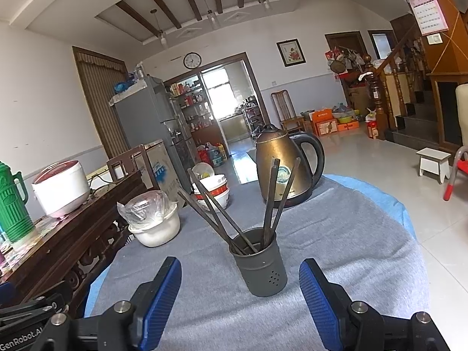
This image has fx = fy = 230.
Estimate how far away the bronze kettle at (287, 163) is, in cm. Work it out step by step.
True size ≈ 20.9 cm
Opposite edges: (278, 204), (295, 133)
Apparent size = √((295 − 278)² + (204 − 133)²) = 73 px
Depth = focal length × true size ÷ apparent size = 230 × 20.9 ÷ 73 = 65.8 cm
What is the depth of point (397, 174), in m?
1.786
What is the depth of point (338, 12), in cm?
355.8
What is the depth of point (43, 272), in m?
0.441
